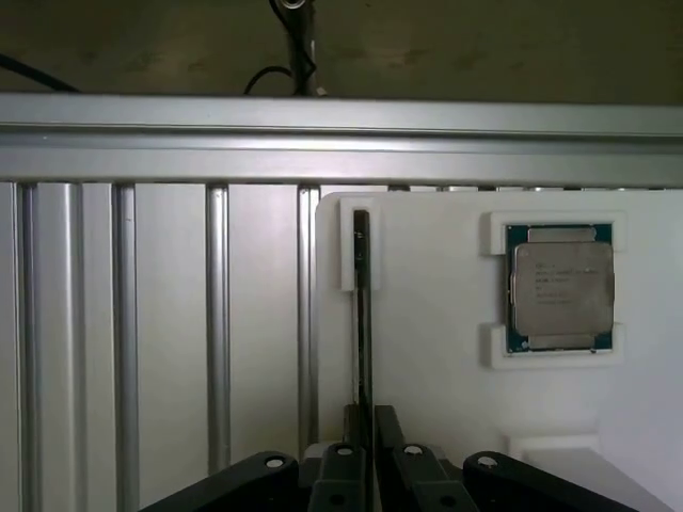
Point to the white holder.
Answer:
(497, 348)

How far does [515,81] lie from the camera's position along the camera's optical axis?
1069 mm

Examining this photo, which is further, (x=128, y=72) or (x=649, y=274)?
(x=128, y=72)

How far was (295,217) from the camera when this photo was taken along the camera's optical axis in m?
0.182

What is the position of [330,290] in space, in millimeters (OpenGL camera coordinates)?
(-4, -12, -176)

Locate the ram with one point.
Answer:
(362, 308)

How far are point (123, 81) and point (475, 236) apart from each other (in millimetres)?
1106

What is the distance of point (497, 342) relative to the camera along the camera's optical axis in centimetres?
16.9

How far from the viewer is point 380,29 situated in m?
1.051

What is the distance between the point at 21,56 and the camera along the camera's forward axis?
1.000 meters

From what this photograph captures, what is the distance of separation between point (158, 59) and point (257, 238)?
1051mm

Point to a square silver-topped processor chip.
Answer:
(558, 288)

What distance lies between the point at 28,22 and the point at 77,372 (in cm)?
121.7

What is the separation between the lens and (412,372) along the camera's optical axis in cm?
17.6

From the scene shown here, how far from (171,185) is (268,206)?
0.042 metres

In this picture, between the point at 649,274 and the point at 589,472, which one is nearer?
the point at 589,472

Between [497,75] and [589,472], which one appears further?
[497,75]

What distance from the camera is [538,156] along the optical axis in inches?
7.32

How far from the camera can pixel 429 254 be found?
177 millimetres

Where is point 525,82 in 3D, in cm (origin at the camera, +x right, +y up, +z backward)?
(47.6, 45.9, -107.1)
